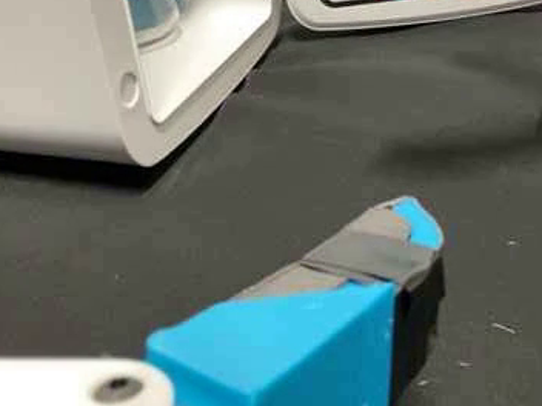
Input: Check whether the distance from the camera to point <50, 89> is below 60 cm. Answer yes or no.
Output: yes
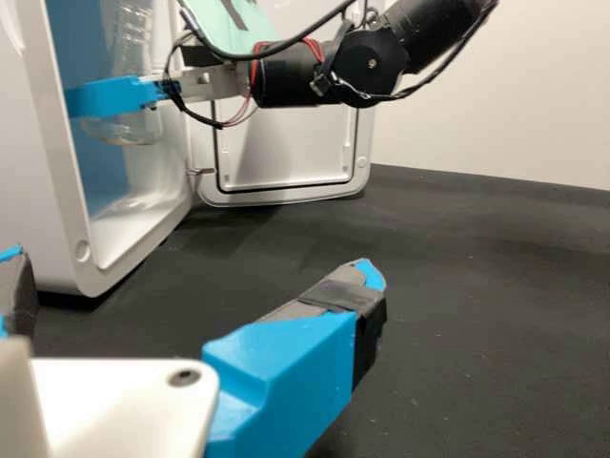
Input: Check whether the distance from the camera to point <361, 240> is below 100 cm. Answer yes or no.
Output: yes
